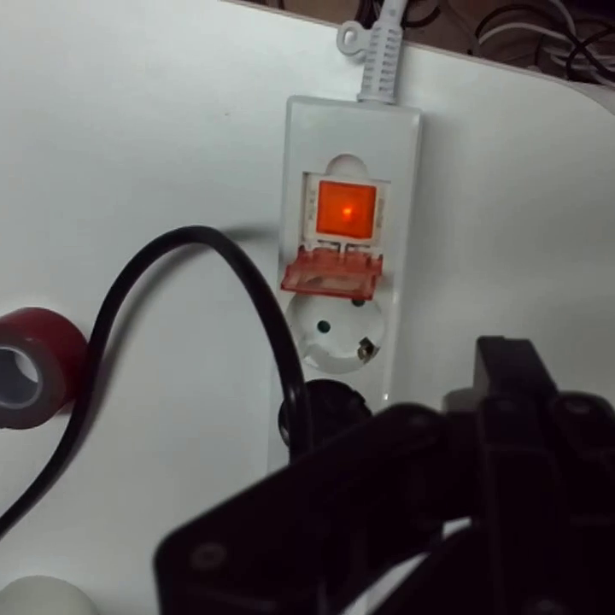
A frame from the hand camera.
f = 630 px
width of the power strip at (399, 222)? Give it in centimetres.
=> roughly 5 centimetres
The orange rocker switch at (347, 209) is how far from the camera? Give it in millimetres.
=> Depth: 231 millimetres.
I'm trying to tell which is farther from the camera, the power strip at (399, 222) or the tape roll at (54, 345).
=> Probably the tape roll.
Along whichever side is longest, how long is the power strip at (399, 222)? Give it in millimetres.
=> 106 millimetres.
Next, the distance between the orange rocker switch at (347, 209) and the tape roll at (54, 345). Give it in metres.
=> roughly 0.15 metres
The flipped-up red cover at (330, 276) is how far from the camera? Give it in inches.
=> It's roughly 9 inches from the lens.
